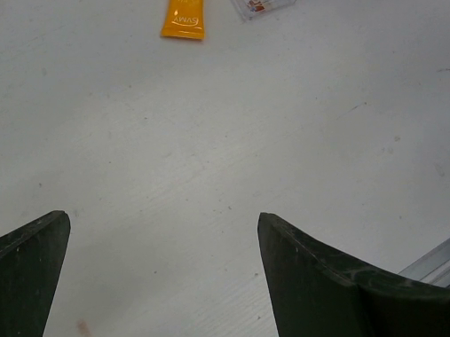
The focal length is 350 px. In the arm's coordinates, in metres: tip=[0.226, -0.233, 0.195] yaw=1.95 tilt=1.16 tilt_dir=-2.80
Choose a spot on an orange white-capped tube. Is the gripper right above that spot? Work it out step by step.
Orange white-capped tube: pixel (184, 21)
Going straight down, the gripper lands at: (156, 250)
Error right in the picture ≈ 0.025 m
Error up in the picture ≈ 0.233 m
Picture right, in the arm's axes = (cos(yaw), sin(yaw)) = (cos(1.95), sin(1.95)) = (-0.370, 0.929)
Picture up, in the arm's axes = (-sin(yaw), cos(yaw)) = (-0.929, -0.370)
Move = error right * picture right + error up * picture up = 0.025 * (-0.370, 0.929) + 0.233 * (-0.929, -0.370) = (-0.226, -0.063) m
New position = tip + move = (0.226, -0.233) + (-0.226, -0.063) = (0.000, -0.296) m
Distance to move = sqrt((-0.226)^2 + (-0.063)^2) = 0.235 m
Lined up (within 0.02 m)? 0.235 >= 0.02, so no
